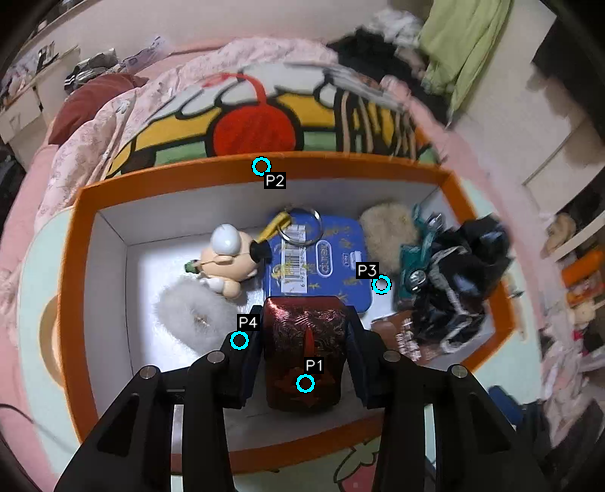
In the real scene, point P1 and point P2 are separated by 117 mm, point to point.
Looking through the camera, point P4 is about 88 mm away.
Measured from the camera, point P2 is 123 mm away.
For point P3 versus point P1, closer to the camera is point P1.
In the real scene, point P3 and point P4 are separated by 118 mm, point to point.
